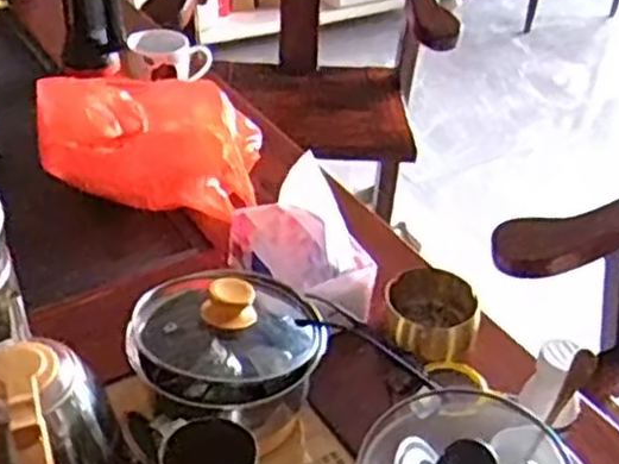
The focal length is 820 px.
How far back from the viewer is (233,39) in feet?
7.859

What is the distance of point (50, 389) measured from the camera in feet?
1.934

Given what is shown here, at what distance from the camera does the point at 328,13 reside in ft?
7.966

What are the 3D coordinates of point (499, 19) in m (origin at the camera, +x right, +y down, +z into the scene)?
(0.594, -0.662, 2.588)

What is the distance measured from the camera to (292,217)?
2.688 ft

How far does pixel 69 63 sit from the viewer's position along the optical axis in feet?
3.887

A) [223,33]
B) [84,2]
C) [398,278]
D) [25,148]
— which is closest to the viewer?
[398,278]

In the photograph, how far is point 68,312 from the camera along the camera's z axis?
902 millimetres

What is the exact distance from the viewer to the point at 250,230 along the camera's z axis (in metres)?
0.825

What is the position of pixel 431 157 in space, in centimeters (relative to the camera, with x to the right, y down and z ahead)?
(33.7, -20.4, 227.3)

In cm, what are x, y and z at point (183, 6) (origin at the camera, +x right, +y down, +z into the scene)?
(-23.0, -41.2, 151.5)

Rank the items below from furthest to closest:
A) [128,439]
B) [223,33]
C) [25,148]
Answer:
[223,33] > [25,148] > [128,439]

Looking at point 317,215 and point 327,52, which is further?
point 327,52

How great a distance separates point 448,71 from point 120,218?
145.7 centimetres

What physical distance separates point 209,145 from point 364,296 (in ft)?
0.925

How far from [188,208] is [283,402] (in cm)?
29.6

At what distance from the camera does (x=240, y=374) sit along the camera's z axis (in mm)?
662

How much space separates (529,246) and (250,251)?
0.405 m

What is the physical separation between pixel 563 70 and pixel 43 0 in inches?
67.63

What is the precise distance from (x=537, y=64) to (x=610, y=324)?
1.568 meters

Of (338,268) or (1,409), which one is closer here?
(1,409)

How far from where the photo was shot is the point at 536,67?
8.415 feet

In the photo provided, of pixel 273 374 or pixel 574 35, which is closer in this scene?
pixel 273 374
